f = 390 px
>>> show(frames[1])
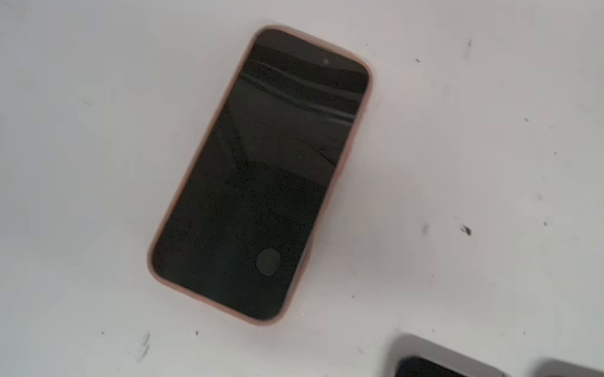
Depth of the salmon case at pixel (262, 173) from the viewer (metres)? 0.211 m
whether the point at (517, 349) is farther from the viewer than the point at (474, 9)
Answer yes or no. No
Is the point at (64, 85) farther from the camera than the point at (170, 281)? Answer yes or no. Yes
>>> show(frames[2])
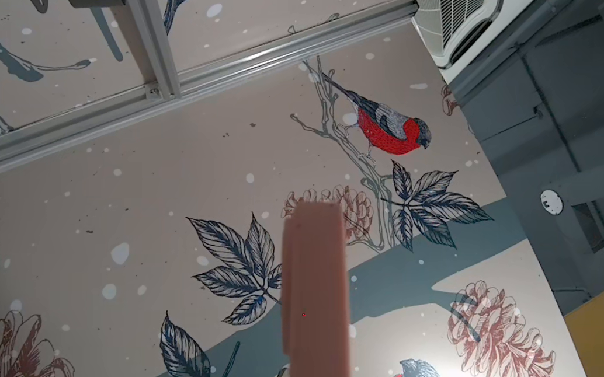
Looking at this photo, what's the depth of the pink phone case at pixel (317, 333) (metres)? 0.069 m
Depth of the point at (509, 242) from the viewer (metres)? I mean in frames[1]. 0.218 m
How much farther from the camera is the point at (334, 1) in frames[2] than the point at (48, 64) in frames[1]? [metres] 0.529 m
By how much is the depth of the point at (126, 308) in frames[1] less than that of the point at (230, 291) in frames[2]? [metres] 0.479 m
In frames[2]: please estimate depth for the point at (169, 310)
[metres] 0.654 m
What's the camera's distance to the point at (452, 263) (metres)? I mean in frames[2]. 0.732 m
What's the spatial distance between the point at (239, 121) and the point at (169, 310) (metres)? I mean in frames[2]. 0.341 m
